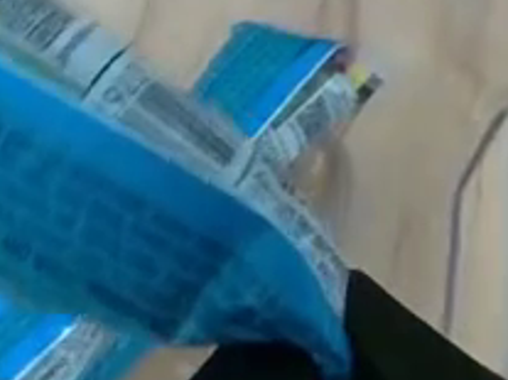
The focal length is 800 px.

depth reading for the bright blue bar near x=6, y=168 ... 82 millimetres.
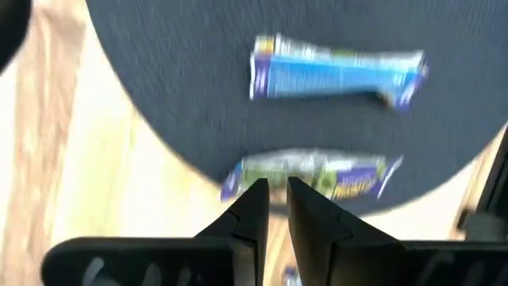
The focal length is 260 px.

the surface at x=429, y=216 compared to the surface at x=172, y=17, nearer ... The surface at x=172, y=17.
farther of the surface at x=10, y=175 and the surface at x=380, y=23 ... The surface at x=380, y=23.
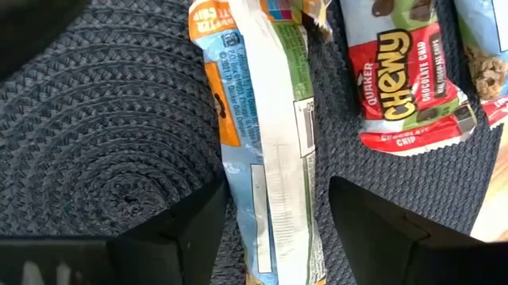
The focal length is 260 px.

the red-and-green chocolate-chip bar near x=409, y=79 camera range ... 98 millimetres.
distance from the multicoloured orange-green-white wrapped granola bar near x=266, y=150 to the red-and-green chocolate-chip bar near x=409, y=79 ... 63 millimetres.
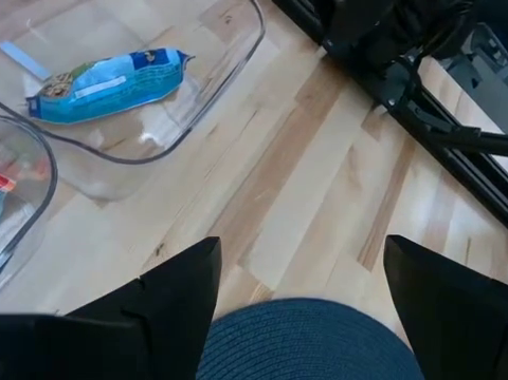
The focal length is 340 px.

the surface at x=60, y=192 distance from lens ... 256 millimetres.
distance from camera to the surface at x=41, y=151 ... 260 millimetres.
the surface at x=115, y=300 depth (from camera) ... 66 millimetres.
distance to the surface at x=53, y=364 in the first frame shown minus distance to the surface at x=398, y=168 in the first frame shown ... -81 millimetres.
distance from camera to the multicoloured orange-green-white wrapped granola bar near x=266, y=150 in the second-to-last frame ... 86 millimetres.
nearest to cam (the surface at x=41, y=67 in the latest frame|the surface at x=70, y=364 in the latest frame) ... The surface at x=70, y=364 in the latest frame.
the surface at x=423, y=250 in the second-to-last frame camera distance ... 55 millimetres.
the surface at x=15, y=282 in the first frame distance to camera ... 87 millimetres.
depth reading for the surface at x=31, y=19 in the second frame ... 163 millimetres.
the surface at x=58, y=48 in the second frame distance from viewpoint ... 169 millimetres.
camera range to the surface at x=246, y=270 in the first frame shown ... 84 millimetres.
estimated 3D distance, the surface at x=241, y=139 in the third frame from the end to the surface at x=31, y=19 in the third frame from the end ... 157 millimetres.
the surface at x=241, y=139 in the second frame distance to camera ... 200 millimetres.
